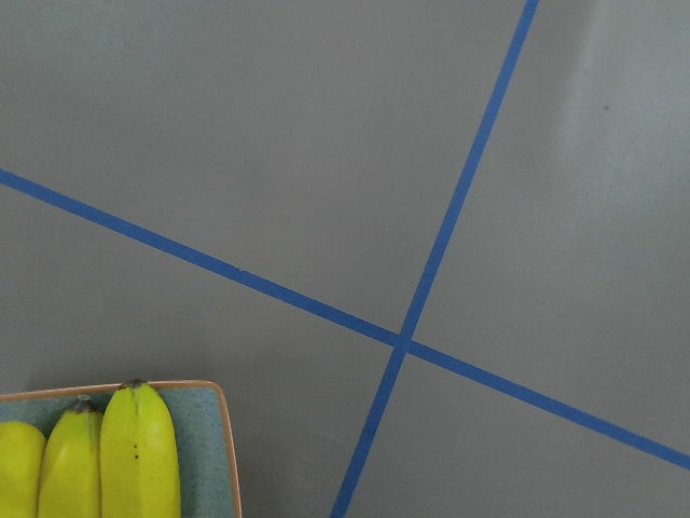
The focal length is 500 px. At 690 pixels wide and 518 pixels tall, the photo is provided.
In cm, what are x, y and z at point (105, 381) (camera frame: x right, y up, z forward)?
(-17.1, -8.6, 35.7)

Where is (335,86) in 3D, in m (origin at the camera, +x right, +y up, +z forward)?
(-0.007, 0.141, 0.406)

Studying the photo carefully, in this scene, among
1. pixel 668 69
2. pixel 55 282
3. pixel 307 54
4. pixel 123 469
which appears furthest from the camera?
pixel 668 69

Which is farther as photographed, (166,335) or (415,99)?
(415,99)

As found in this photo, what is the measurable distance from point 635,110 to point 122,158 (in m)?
0.423

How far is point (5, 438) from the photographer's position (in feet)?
0.894

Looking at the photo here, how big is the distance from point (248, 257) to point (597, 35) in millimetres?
355

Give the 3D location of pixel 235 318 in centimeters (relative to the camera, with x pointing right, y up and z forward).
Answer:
(-8.1, -4.3, 37.1)

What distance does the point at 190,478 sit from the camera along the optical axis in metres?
0.304

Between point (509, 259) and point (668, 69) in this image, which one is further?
point (668, 69)

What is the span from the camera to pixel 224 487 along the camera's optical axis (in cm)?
30.0

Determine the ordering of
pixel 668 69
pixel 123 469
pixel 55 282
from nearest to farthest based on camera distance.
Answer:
pixel 123 469 < pixel 55 282 < pixel 668 69

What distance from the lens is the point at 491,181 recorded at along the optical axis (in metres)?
0.405

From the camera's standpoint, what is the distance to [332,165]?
1.298 ft

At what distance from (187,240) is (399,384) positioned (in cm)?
19.3

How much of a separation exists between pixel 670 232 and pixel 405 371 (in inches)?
9.81

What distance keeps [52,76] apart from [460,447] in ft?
1.384

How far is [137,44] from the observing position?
39.7 centimetres

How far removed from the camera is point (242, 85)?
1.309 ft

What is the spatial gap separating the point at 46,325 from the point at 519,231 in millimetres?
363

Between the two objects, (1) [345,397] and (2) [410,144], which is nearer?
(1) [345,397]

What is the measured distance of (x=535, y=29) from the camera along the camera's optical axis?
42.9 cm

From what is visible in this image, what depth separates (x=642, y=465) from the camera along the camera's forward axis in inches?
14.97
